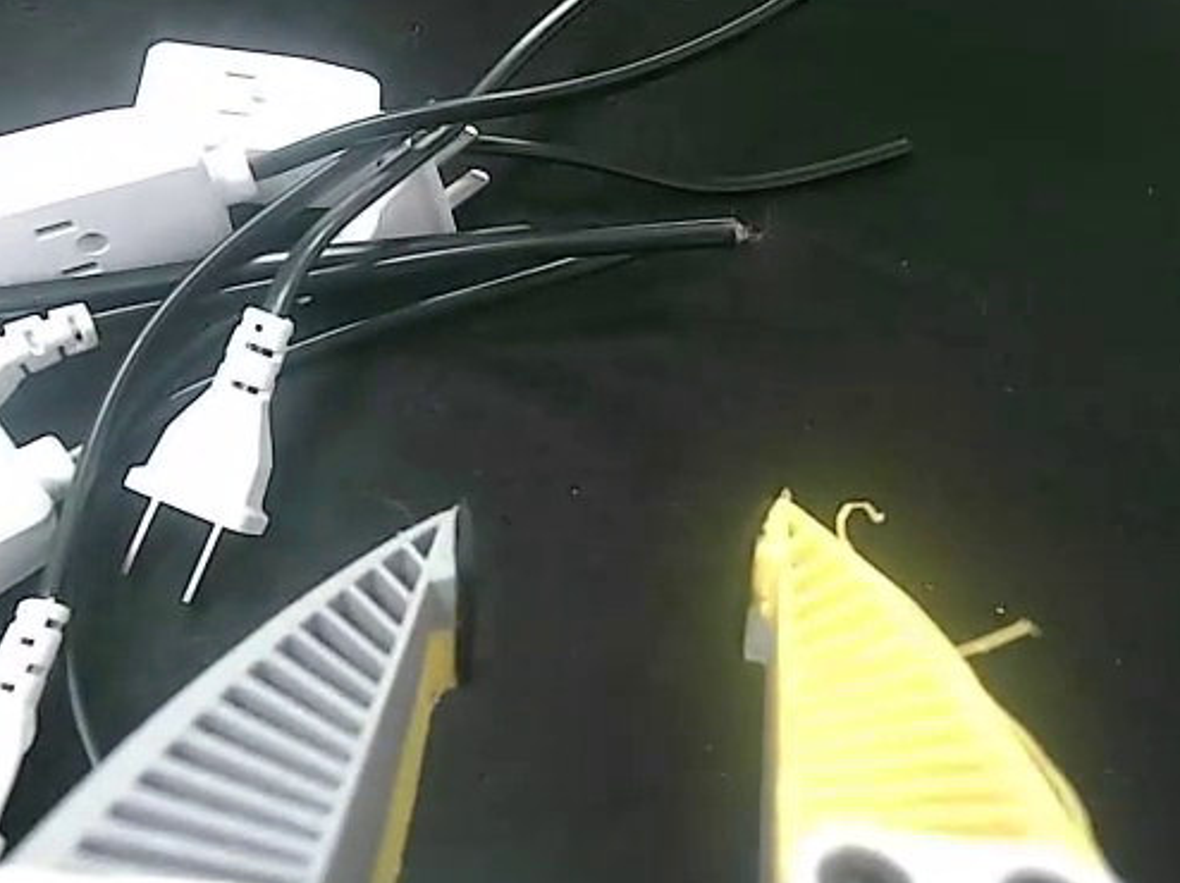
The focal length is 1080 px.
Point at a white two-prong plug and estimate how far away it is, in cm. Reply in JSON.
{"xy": [211, 461], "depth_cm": 19.2}
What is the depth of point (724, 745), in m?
0.198
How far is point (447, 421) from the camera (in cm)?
22.4
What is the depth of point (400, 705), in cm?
9.8
